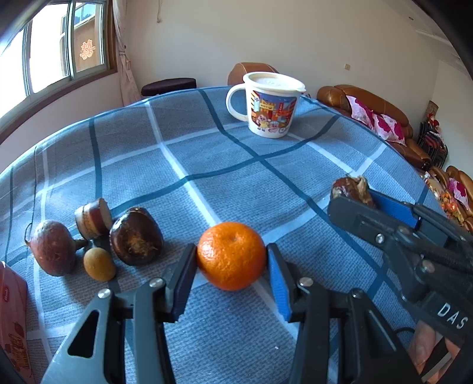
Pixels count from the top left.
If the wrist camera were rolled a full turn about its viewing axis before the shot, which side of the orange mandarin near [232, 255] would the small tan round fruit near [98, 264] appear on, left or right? left
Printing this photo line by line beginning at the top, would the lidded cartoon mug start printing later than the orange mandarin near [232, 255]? no
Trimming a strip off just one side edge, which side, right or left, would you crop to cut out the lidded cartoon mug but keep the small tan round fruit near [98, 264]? right
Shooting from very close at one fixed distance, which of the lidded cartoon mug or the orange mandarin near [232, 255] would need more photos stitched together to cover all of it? the lidded cartoon mug
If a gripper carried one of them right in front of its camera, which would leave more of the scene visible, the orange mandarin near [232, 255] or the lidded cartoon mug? the orange mandarin
